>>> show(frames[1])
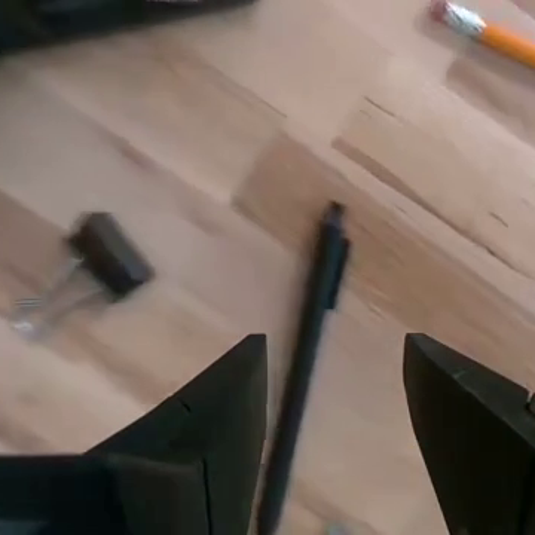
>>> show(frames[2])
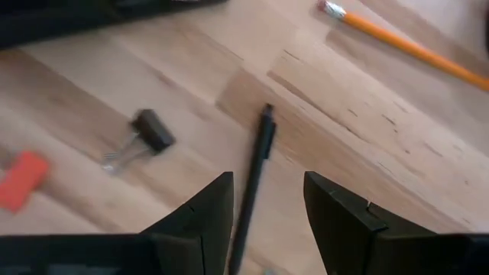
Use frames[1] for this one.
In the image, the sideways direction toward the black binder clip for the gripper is left.
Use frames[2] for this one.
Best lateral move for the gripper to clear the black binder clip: right.
